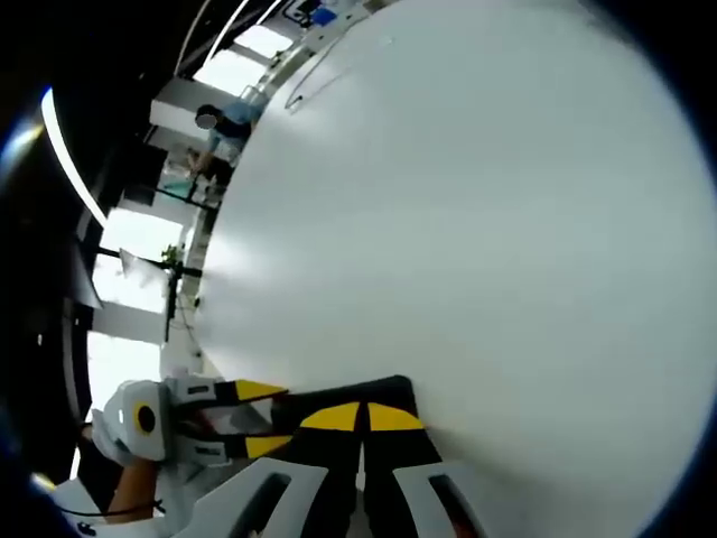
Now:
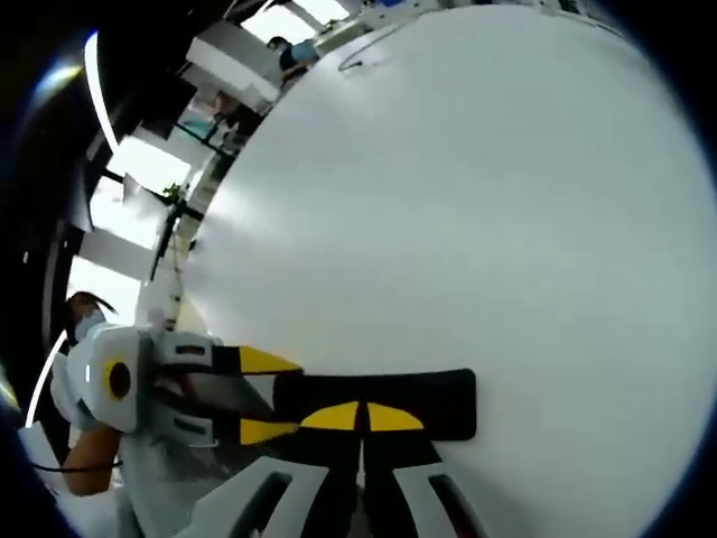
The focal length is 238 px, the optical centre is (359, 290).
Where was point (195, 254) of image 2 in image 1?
[201, 309]
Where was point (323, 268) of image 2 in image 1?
[300, 297]
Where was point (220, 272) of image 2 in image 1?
[225, 321]
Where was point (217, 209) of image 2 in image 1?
[212, 261]
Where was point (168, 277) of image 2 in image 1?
[183, 336]
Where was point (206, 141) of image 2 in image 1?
[189, 199]
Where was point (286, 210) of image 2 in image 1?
[265, 252]
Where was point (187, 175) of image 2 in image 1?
[180, 235]
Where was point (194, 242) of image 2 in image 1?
[198, 298]
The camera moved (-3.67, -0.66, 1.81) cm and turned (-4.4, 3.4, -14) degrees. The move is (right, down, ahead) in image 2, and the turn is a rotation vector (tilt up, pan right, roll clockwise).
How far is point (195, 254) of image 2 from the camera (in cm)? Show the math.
Match in image 1: (201, 309)
Lens distortion: too large to triangulate
Depth by eye ≈ 53.7 cm
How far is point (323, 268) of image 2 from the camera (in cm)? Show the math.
Match in image 1: (300, 297)
Lens distortion: small
Without the rotation = (300, 297) rotated by (4.4, -3.4, 14) degrees = (287, 262)
Parallax in x = 287 - 323 = -36 px
Pixels from centre = 287 - 359 = -72 px
Depth = (focal length * move right - pixels from centre * move ahead) / parallax = (238 * (-3.67) - (-72) * 1.81) / (-36) = (-873.46 - (-130.32)) / (-36) = -743.14 / (-36) = 20.6 cm
